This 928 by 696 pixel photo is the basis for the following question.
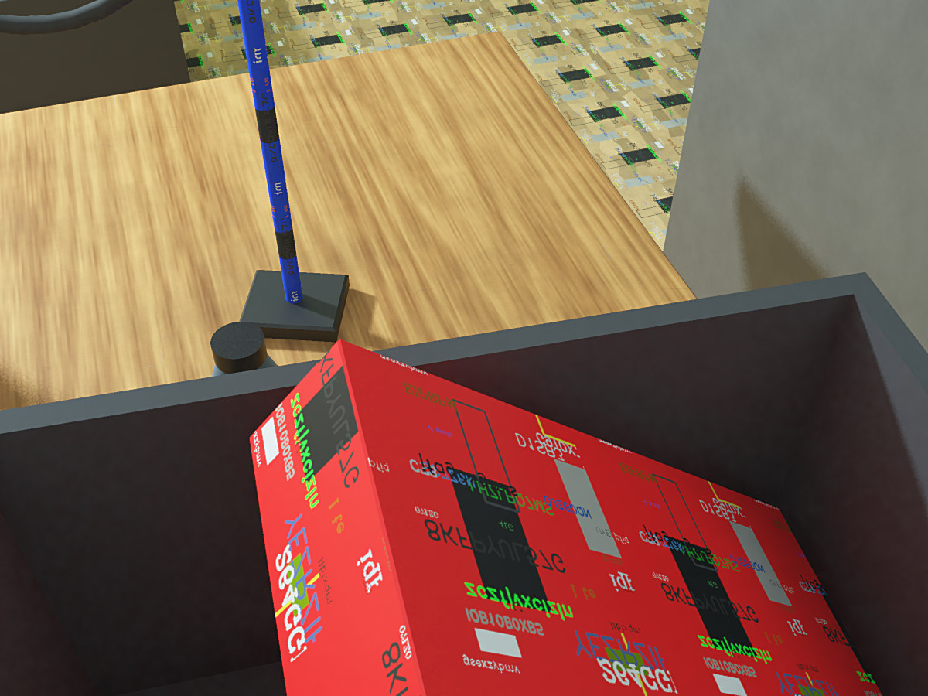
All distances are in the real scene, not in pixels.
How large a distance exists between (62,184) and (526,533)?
0.672m

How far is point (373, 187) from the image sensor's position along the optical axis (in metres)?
0.871

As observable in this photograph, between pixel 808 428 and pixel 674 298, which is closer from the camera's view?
pixel 808 428

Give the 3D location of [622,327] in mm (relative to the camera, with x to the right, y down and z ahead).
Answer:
(68, -9, 438)

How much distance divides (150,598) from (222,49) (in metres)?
2.430

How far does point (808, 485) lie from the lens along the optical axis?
52.4cm

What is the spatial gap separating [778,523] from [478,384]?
0.571 feet

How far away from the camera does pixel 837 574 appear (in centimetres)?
50.9

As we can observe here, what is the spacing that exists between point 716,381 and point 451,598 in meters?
0.225

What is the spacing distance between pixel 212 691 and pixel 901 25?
2.445 feet

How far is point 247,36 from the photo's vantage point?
1.958ft

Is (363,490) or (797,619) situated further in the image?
(797,619)

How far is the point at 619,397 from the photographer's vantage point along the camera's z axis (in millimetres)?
467

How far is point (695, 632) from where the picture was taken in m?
0.375

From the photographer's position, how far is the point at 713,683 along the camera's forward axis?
1.181 feet

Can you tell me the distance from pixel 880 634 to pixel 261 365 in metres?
0.349

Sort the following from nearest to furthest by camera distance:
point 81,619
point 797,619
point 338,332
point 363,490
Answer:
point 363,490, point 797,619, point 81,619, point 338,332

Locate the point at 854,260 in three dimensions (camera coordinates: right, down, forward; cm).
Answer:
(37.9, -8.5, 99.3)

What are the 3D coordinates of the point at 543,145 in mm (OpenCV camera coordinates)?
(71, -182, 916)

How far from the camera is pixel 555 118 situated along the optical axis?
946 millimetres

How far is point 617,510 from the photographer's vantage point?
0.398 meters

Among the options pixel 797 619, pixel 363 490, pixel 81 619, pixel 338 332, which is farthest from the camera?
pixel 338 332
